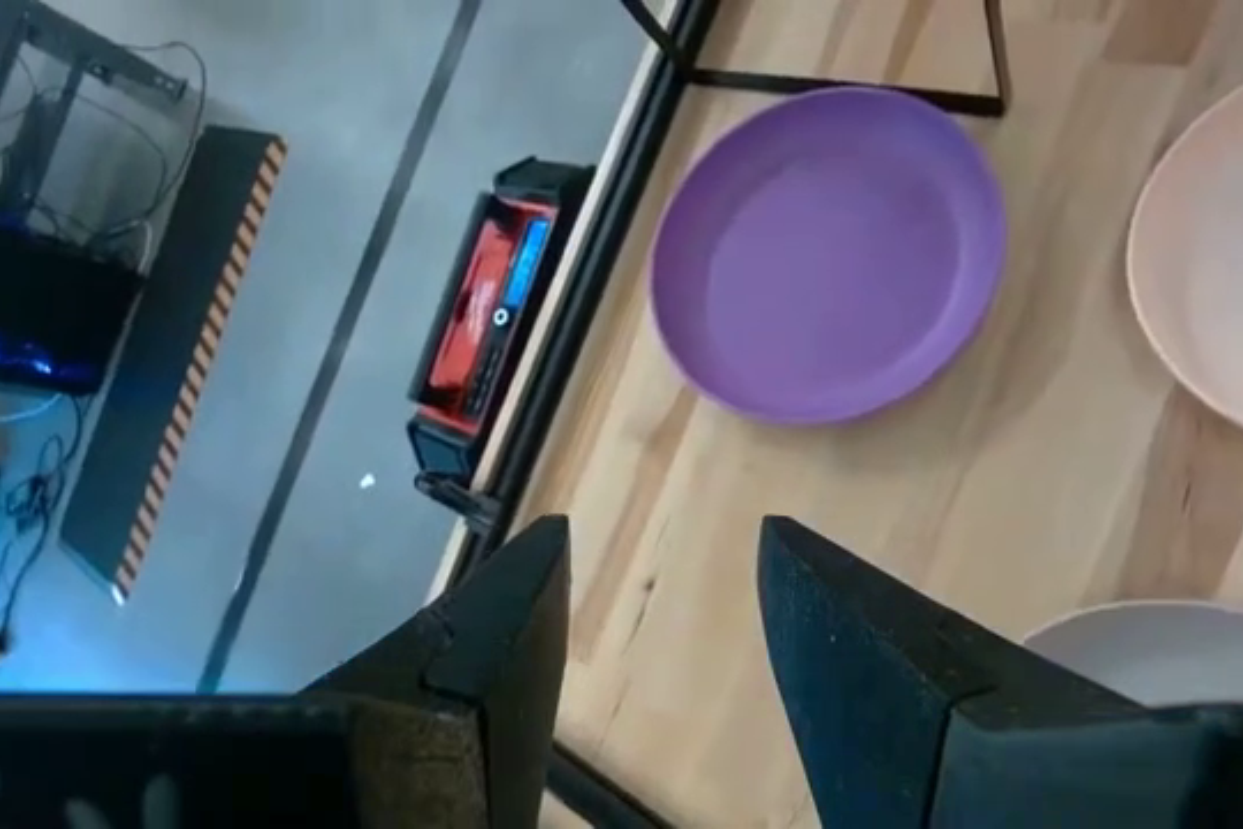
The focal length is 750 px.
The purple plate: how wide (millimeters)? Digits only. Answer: 196
